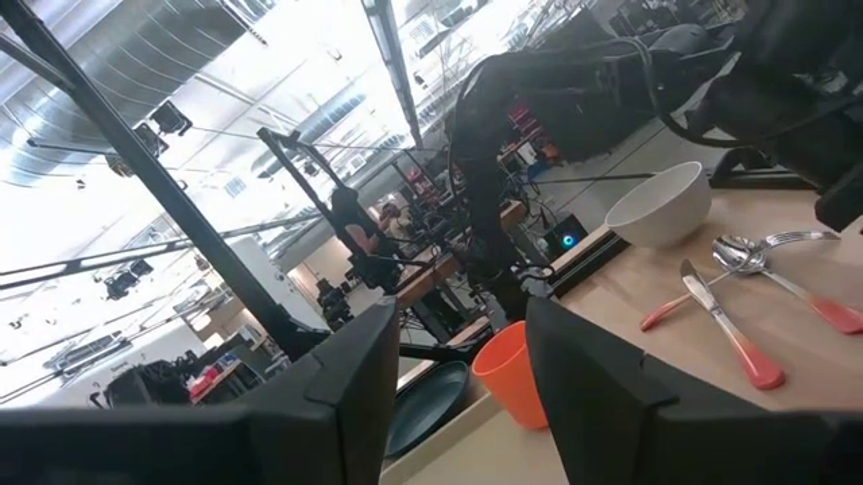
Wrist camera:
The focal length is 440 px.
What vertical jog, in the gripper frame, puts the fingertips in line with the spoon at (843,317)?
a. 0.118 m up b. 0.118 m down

b

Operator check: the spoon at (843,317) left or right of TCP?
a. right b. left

a

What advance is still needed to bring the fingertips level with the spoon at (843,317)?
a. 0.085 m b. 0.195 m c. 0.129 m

b

